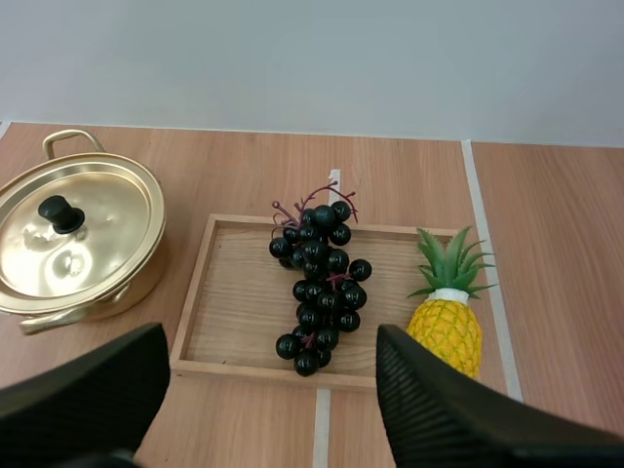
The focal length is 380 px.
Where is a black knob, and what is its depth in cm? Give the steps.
Position in the image: (65, 218)
Edges: (47, 199), (76, 228)
Size in pixels = sqrt((76 - 47)^2 + (228 - 199)^2) = 41 px
Actual size ≈ 3.3 cm
Distance from the camera = focal length * actual size / size in pixels = 380 * 3.3 / 41 = 30.6 cm
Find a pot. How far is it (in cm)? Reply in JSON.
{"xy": [83, 246], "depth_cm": 32.1}
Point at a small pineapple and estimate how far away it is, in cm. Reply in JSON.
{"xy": [445, 326], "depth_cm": 29.0}
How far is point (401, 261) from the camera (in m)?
0.384
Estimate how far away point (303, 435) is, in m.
0.311
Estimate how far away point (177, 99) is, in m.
0.462
